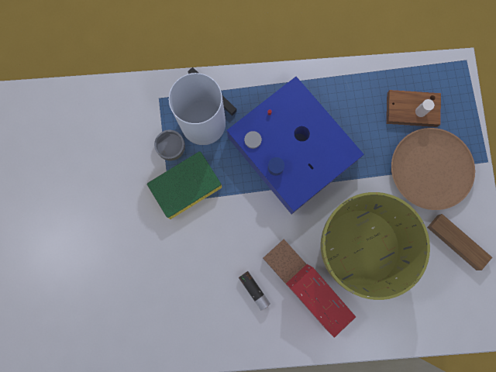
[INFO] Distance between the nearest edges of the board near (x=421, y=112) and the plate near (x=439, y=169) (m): 0.008
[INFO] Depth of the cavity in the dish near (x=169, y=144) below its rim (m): 0.016
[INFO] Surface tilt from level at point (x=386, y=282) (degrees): 79
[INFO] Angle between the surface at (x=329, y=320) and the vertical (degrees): 78
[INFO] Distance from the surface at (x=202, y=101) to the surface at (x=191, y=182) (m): 0.162
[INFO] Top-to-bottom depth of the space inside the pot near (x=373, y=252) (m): 0.107
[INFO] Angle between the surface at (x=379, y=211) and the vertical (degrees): 12
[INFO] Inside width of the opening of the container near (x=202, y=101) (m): 0.083
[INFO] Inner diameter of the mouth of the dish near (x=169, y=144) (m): 0.048
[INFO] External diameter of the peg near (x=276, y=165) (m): 0.028
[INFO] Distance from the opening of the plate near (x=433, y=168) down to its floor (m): 0.015
